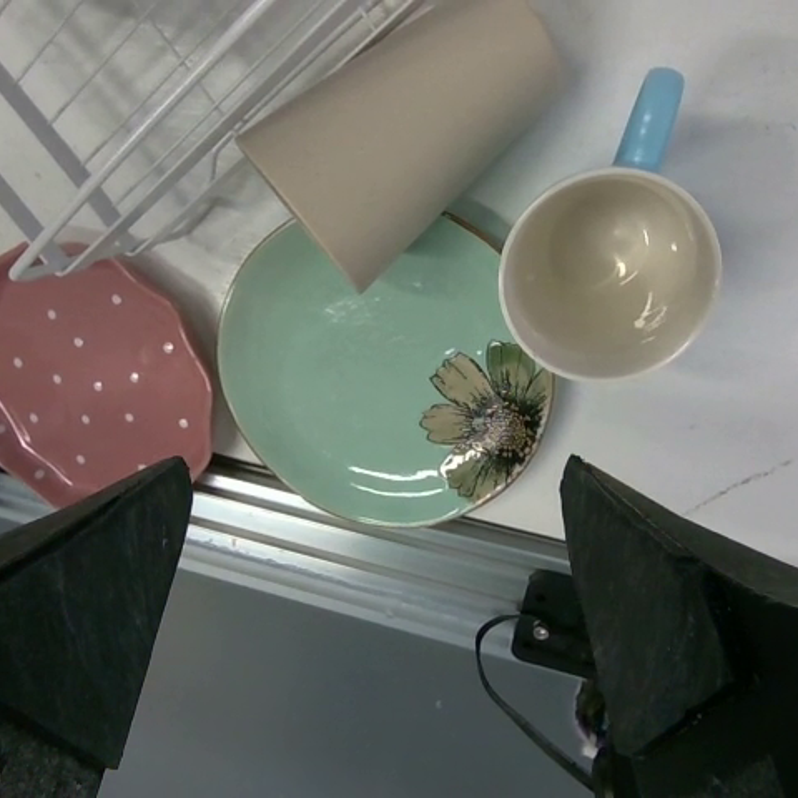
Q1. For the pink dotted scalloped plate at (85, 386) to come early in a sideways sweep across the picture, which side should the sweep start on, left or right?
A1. left

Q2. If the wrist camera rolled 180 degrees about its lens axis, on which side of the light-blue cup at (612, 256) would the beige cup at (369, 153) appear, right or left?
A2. right

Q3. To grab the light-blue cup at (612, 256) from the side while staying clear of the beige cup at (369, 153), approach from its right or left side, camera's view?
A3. right

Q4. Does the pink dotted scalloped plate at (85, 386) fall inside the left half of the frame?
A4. yes

